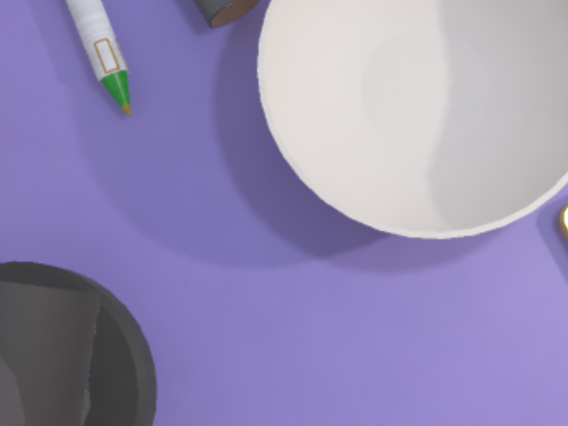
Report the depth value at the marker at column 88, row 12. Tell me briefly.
Maybe 57.8cm.

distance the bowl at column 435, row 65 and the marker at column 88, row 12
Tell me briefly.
It comes to 18.6cm.

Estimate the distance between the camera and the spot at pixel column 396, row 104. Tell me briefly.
Looks like 57.7cm.

